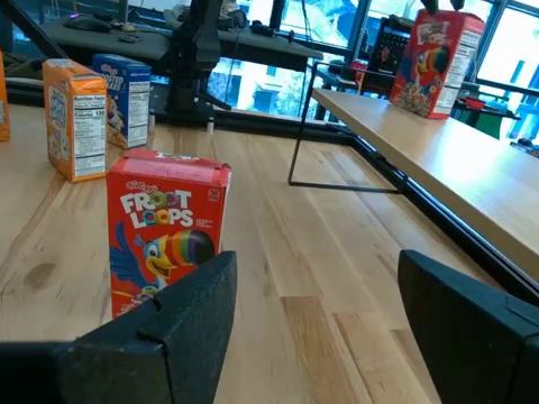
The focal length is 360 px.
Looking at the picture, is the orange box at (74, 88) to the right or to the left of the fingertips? left
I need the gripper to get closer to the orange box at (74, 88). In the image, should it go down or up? up
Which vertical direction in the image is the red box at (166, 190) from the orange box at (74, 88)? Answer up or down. down
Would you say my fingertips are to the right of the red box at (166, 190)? yes
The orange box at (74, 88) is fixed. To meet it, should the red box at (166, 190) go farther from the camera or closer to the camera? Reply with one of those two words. farther
